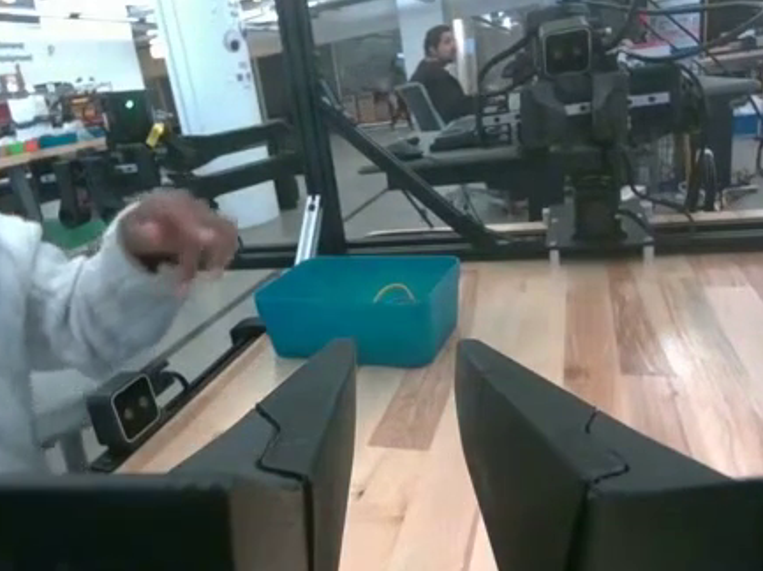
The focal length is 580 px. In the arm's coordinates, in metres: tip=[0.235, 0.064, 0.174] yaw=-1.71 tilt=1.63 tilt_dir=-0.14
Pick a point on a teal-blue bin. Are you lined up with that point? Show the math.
Teal-blue bin: at (318, 307)
Where the gripper would land if it went straight down: below the image
Offset right in the image ≈ -0.063 m
Offset up in the image ≈ 0.406 m
Image right, in the arm's axes = (cos(yaw), sin(yaw)) = (cos(-1.71), sin(-1.71)) = (-0.139, -0.990)
Image up, in the arm's axes = (-sin(yaw), cos(yaw)) = (0.990, -0.139)
Move = offset right × image right + offset up × image up = -0.063 × (-0.139, -0.990) + 0.406 × (0.990, -0.139) = (0.411, 0.006) m
Goal = tip + move = (0.235, 0.064) + (0.411, 0.006) = (0.646, 0.070) m
Distance to move = √(0.411² + 0.006²) = 0.411 m
Lined up (within 0.02 m)? 0.411 ≥ 0.02, so no
